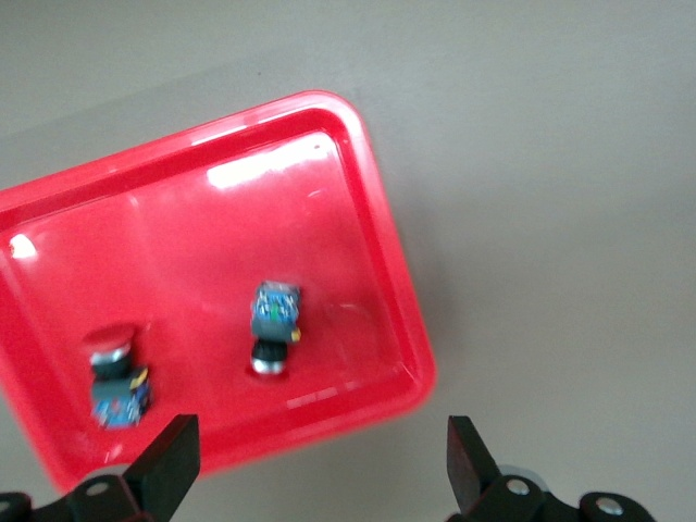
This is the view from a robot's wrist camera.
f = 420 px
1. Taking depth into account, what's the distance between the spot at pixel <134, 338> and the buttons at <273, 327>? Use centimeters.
13cm
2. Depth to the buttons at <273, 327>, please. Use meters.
0.32m
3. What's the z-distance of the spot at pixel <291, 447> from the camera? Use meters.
0.35m
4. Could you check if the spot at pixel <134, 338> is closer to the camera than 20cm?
no
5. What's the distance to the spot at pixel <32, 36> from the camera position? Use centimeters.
31cm
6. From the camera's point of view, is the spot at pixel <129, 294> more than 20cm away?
yes
